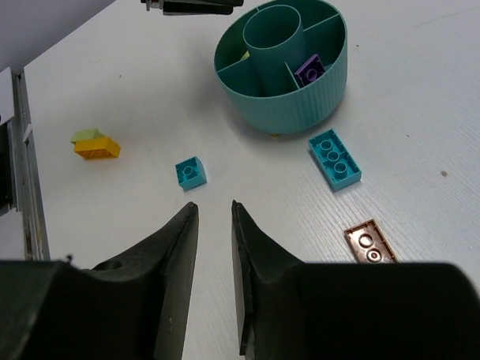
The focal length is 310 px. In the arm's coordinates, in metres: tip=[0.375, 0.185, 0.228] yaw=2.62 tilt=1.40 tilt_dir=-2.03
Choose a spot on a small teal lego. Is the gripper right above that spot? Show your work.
Small teal lego: at (336, 164)
Going straight down, the gripper lands at: (285, 282)
Gap right in the image ~ 0.070 m
Gap up in the image ~ 0.115 m
Image right, in the arm's axes = (cos(yaw), sin(yaw)) = (cos(2.62), sin(2.62)) = (-0.867, 0.498)
Image up, in the arm's axes = (-sin(yaw), cos(yaw)) = (-0.498, -0.867)
Move = gap right * image right + gap up * image up = 0.070 * (-0.867, 0.498) + 0.115 * (-0.498, -0.867) = (-0.118, -0.065) m
New position = tip + move = (0.375, 0.185) + (-0.118, -0.065) = (0.257, 0.120) m
Length of the move = sqrt((-0.118)**2 + (-0.065)**2) = 0.135 m
Lined up (within 0.02 m)? 0.135 >= 0.02, so no
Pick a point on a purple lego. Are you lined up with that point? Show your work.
Purple lego: at (312, 69)
Going straight down, the gripper lands at: (285, 282)
Gap right in the image ~ 0.059 m
Gap up in the image ~ 0.204 m
Image right, in the arm's axes = (cos(yaw), sin(yaw)) = (cos(2.62), sin(2.62)) = (-0.867, 0.498)
Image up, in the arm's axes = (-sin(yaw), cos(yaw)) = (-0.498, -0.867)
Move = gap right * image right + gap up * image up = 0.059 * (-0.867, 0.498) + 0.204 * (-0.498, -0.867) = (-0.153, -0.147) m
New position = tip + move = (0.375, 0.185) + (-0.153, -0.147) = (0.222, 0.038) m
Length of the move = sqrt((-0.153)**2 + (-0.147)**2) = 0.212 m
Lined up (within 0.02 m)? 0.212 >= 0.02, so no
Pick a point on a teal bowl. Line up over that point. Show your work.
Teal bowl: at (267, 32)
Going straight down, the gripper lands at: (285, 282)
Gap right in the image ~ 0.018 m, ignoring height (the point only appears left of the landing spot because of the viewpoint)
Gap up in the image ~ 0.253 m
Image right, in the arm's axes = (cos(yaw), sin(yaw)) = (cos(2.62), sin(2.62)) = (-0.867, 0.498)
Image up, in the arm's axes = (-sin(yaw), cos(yaw)) = (-0.498, -0.867)
Move = gap right * image right + gap up * image up = 0.018 * (-0.867, 0.498) + 0.253 * (-0.498, -0.867) = (-0.142, -0.210) m
New position = tip + move = (0.375, 0.185) + (-0.142, -0.210) = (0.233, -0.025) m
Length of the move = sqrt((-0.142)**2 + (-0.210)**2) = 0.254 m
Already lined up (within 0.02 m)? 0.254 >= 0.02, so no
